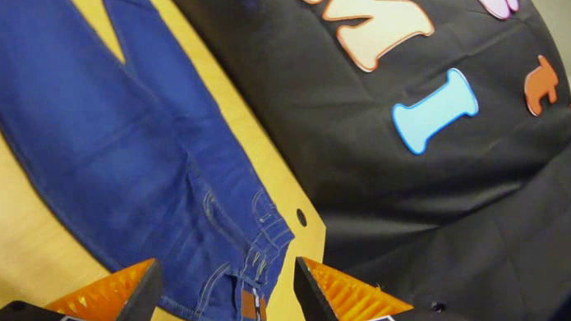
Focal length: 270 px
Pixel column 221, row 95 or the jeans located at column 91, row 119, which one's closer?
The jeans located at column 91, row 119

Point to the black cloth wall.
column 362, row 160

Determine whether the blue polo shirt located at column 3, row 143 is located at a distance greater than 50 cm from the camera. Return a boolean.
Not in this picture

